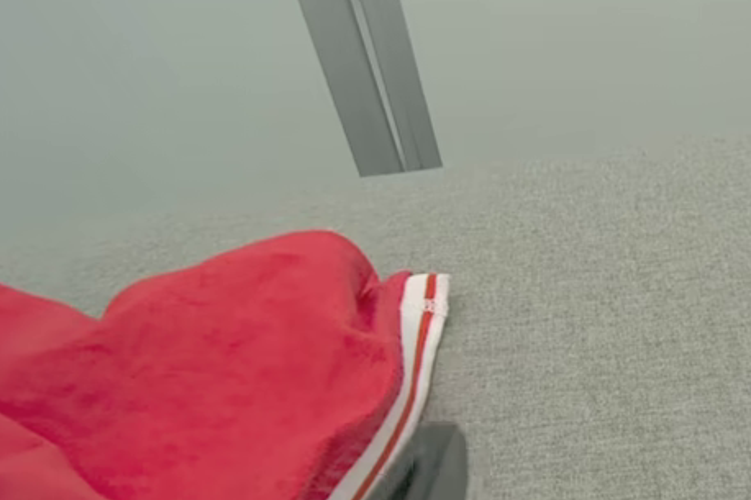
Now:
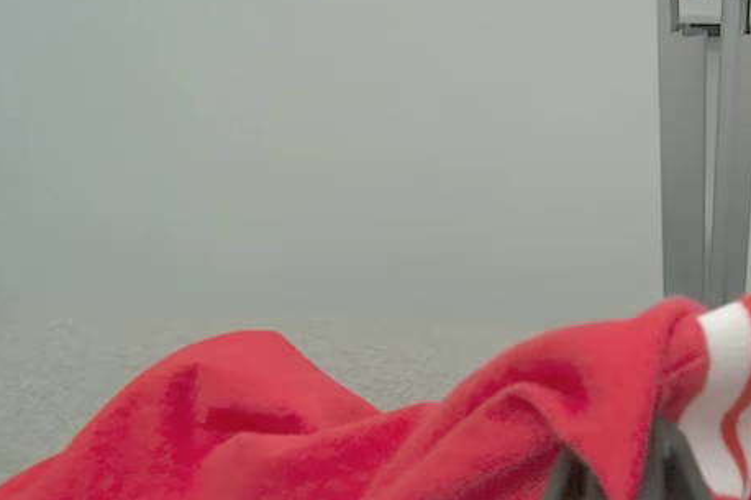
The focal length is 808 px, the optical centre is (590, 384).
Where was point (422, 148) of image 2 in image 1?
[60, 73]
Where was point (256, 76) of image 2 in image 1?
out of view
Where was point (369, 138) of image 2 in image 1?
out of view
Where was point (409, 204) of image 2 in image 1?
[67, 140]
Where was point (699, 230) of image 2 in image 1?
[377, 100]
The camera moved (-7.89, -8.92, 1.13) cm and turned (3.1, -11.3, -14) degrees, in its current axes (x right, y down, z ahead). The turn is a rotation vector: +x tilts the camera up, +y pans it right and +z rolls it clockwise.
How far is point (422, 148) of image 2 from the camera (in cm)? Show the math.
In image 1: (60, 73)
Lens distortion: too large to triangulate
Depth by eye ≈ 72.1 cm
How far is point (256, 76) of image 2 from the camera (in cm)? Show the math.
In image 1: out of view, so can't triangulate
Depth by eye ≈ 72.5 cm
